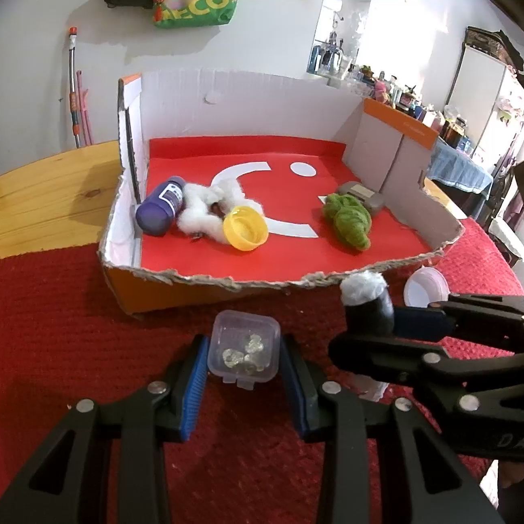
### I'm about to grab the yellow cap located at (245, 228). How wide is it?
0.032 m

### Based on this photo, what's the distance between the yellow cap located at (245, 228) and the cardboard box located at (243, 90)?
0.181 m

### Estimate the distance from the camera to the purple bottle located at (160, 205).
0.155 m

### At what distance from the camera does the yellow cap located at (245, 228) appear?
0.164 m

### Find the depth of the cardboard box located at (243, 90).
0.216 m

